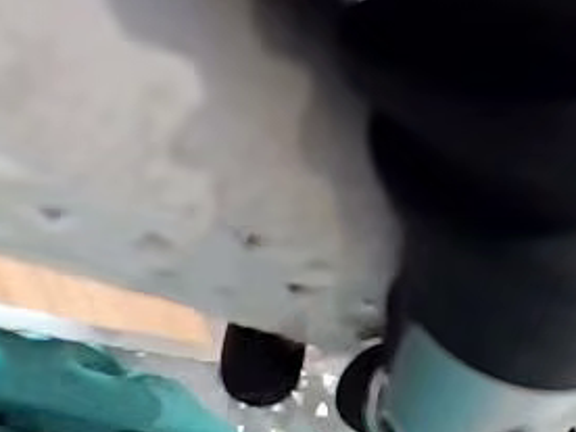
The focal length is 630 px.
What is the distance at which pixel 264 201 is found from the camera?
0.072 metres

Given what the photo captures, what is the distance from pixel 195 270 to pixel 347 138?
1.09 inches

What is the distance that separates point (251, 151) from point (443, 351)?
0.030m

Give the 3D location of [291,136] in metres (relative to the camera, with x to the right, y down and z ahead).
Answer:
(0.000, -0.008, 0.065)

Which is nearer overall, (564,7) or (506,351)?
(564,7)

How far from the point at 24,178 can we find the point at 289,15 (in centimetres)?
3.1

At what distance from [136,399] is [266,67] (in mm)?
124

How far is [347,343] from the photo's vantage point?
0.096 meters

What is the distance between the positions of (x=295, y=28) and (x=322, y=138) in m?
0.013

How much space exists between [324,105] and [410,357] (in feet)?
0.100

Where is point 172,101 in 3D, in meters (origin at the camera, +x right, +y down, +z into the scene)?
(-0.011, -0.011, 0.059)

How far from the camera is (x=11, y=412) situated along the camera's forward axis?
14.7 centimetres

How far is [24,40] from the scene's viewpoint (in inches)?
2.04

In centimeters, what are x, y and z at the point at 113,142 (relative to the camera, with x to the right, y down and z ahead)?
(-1.7, -0.7, 6.1)

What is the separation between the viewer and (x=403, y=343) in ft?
0.236

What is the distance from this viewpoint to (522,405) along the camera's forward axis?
0.067m

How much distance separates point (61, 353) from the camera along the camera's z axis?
0.500ft

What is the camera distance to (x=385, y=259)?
0.081 metres

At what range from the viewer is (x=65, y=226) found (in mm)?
70
